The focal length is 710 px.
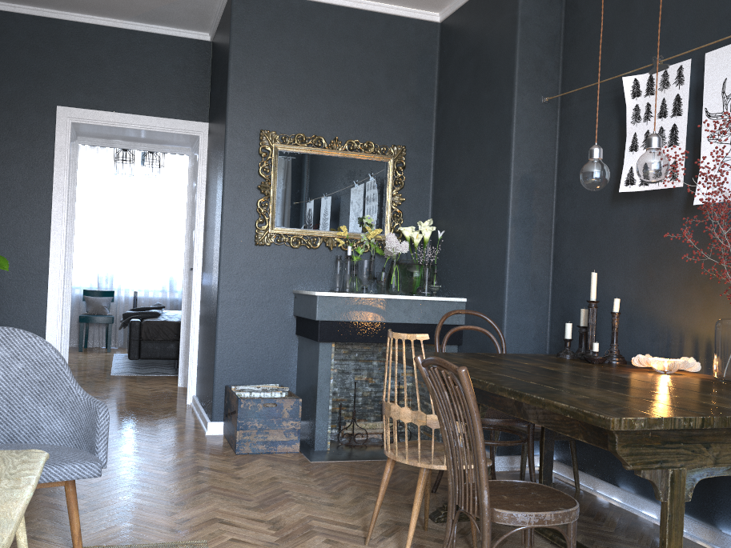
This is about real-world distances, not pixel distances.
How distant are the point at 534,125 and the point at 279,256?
6.05 feet

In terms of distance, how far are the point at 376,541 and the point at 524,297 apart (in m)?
1.83

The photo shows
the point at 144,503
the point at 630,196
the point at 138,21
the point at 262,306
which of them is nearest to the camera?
the point at 144,503

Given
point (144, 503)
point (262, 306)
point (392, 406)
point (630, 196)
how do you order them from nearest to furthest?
point (392, 406)
point (144, 503)
point (630, 196)
point (262, 306)

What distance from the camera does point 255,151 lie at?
4734 millimetres

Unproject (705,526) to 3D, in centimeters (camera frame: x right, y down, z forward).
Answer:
(142, 106, 299)

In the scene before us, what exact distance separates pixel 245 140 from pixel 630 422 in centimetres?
353

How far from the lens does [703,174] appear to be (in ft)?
8.33

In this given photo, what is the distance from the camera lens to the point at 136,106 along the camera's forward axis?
5572 millimetres

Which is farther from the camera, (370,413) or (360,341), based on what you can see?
(370,413)

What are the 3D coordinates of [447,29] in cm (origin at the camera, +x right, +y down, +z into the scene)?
(58, -173, 504)

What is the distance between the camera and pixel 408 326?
14.6 feet

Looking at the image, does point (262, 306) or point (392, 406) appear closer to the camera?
point (392, 406)

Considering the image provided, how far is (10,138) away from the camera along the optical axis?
17.3ft

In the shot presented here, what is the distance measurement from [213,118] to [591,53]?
281cm

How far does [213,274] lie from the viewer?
16.2ft

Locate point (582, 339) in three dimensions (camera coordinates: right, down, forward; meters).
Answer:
(1.04, 0.31, 3.42)

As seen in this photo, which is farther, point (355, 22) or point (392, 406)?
point (355, 22)

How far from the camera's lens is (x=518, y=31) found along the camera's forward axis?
4.12 metres

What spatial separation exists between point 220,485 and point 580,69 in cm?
297

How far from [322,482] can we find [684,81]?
2.55 metres

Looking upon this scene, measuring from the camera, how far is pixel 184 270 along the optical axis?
6603mm

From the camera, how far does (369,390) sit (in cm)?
495
